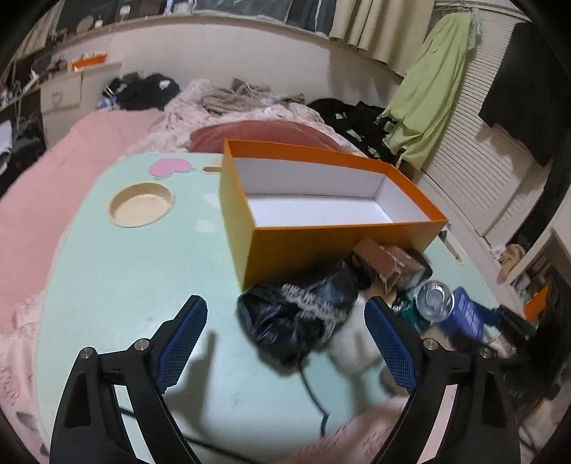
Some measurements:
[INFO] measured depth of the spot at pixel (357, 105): 1.15 meters.
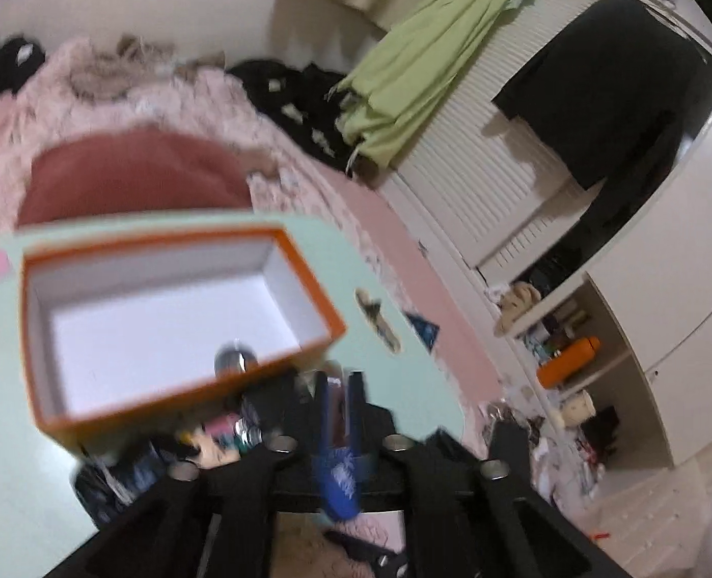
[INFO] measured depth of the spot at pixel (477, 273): 0.95 meters.
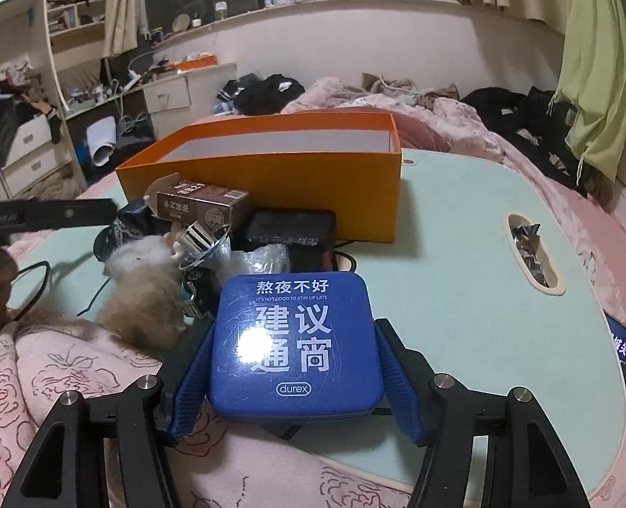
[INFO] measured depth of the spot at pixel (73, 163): 0.93 meters.
